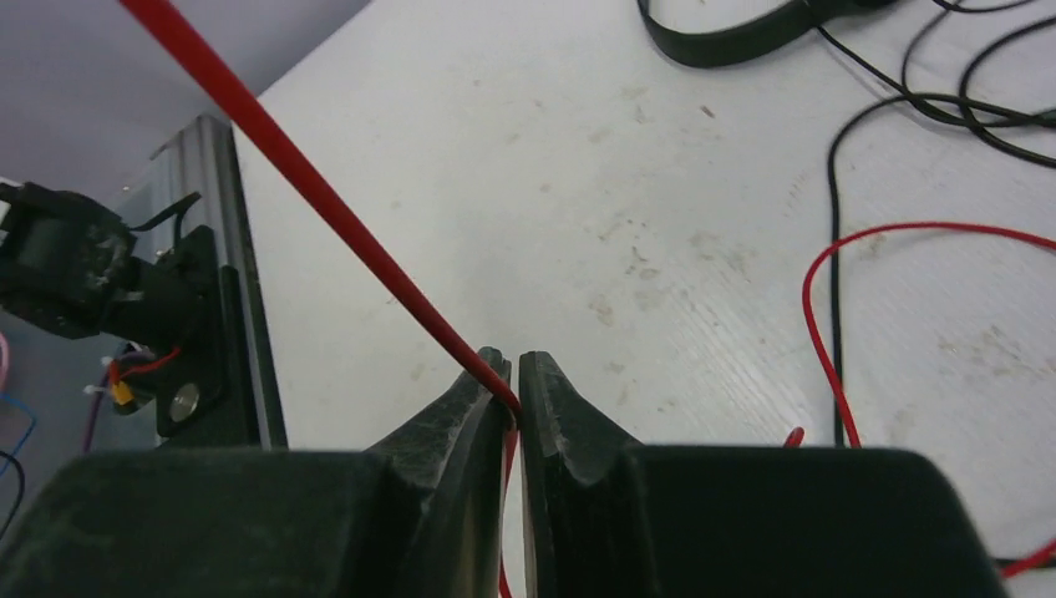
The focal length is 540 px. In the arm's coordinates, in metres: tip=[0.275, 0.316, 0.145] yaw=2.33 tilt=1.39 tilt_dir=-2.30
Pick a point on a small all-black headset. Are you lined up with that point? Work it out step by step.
Small all-black headset: pixel (727, 46)
Going straight down, the gripper lands at: (640, 460)
Offset right in the image ≈ 0.083 m
Offset up in the image ≈ 0.227 m
Image right, in the arm's axes = (cos(yaw), sin(yaw)) = (cos(2.33), sin(2.33)) = (-0.688, 0.725)
Image up, in the arm's axes = (-sin(yaw), cos(yaw)) = (-0.725, -0.688)
Move = offset right × image right + offset up × image up = 0.083 × (-0.688, 0.725) + 0.227 × (-0.725, -0.688) = (-0.222, -0.096) m
New position = tip + move = (0.275, 0.316) + (-0.222, -0.096) = (0.053, 0.220) m
Length of the move = √((-0.222)² + (-0.096)²) = 0.242 m
Lined up (within 0.02 m)? 0.242 ≥ 0.02, so no
